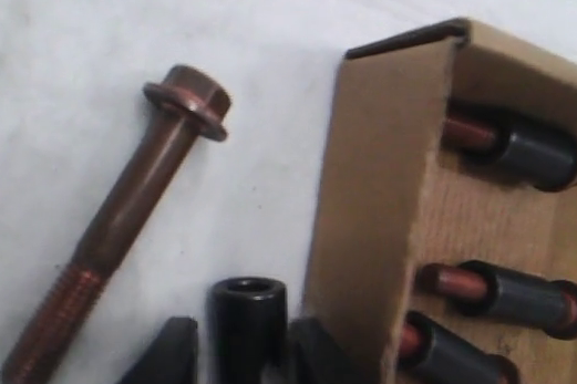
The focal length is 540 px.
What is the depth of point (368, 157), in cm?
12.9
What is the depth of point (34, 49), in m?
0.108
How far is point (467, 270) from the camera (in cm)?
16.5
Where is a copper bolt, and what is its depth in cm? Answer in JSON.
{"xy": [193, 104], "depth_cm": 10.8}
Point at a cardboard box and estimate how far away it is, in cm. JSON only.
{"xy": [402, 207], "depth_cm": 11.7}
